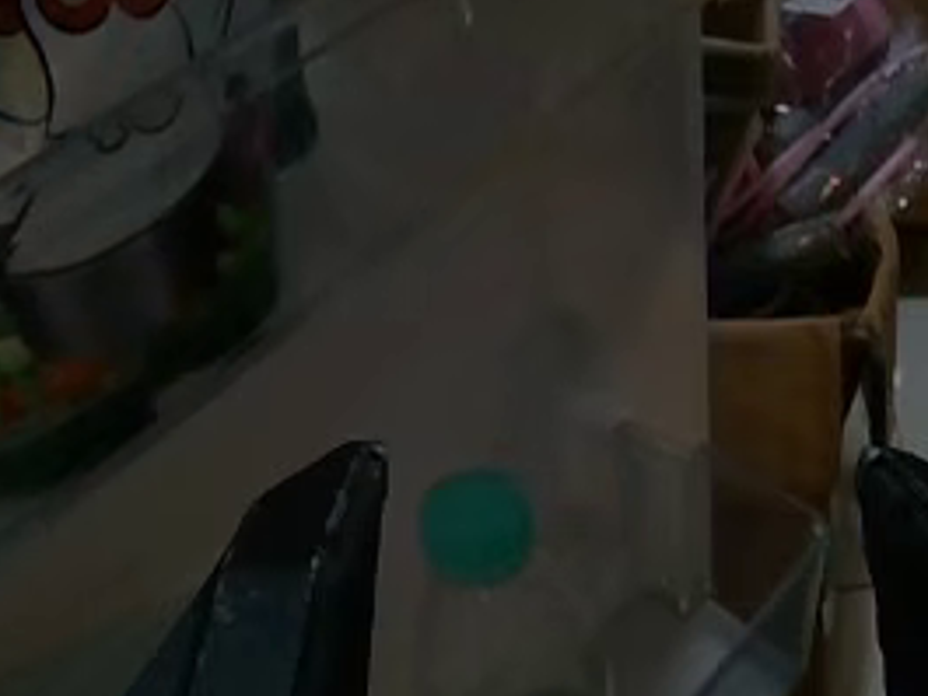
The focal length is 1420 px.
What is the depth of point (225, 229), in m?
0.233
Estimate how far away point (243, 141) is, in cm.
23.5
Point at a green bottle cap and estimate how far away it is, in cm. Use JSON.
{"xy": [474, 515], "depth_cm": 38.7}
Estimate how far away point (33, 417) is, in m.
0.219
